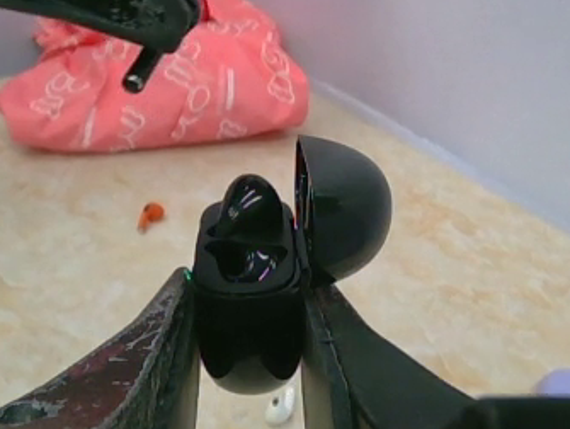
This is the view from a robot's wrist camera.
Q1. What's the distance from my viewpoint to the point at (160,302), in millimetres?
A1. around 124mm

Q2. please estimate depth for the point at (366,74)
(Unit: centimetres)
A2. around 78.7cm

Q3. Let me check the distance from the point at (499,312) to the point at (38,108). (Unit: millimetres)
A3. around 424mm

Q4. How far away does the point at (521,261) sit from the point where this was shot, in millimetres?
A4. around 585mm

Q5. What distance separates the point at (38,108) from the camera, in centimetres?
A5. around 58.1cm

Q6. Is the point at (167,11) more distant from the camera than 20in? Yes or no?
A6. no

